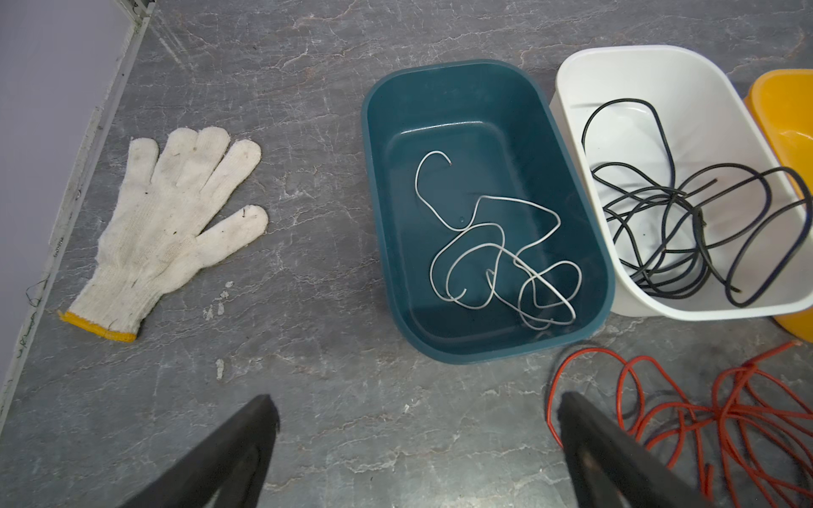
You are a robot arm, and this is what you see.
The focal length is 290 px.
closer to the fingers: the white bin at pixel (662, 75) or the white knit glove at pixel (153, 246)
(A) the white bin
(B) the white knit glove
=> (B) the white knit glove
The teal bin at pixel (472, 110) is how far from the camera?
(A) 51.9 in
(B) 5.8 in
(C) 12.1 in
(D) 25.0 in
=> (C) 12.1 in
If I want the fingers aimed exactly at the teal bin at pixel (472, 110), how do I shift them without going forward?
(A) 2.7 in left; 3.0 in up
(B) 2.7 in right; 3.0 in up
(C) 2.7 in right; 3.0 in down
(D) 2.7 in left; 3.0 in down
=> (B) 2.7 in right; 3.0 in up
